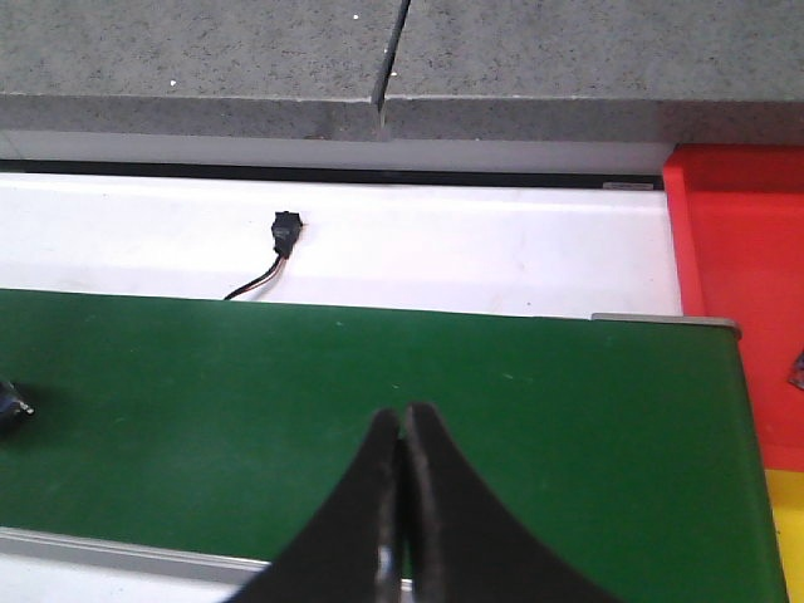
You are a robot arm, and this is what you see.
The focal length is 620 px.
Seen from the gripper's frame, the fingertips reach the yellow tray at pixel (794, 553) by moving 210 mm to the right, 181 mm down and 168 mm forward.
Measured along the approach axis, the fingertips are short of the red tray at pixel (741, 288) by 312 mm.
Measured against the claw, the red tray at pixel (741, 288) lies right.
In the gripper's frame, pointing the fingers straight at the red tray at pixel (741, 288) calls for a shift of 235 mm to the right and 83 mm down.
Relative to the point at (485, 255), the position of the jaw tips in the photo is lower.
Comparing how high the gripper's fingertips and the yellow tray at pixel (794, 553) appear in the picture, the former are higher.
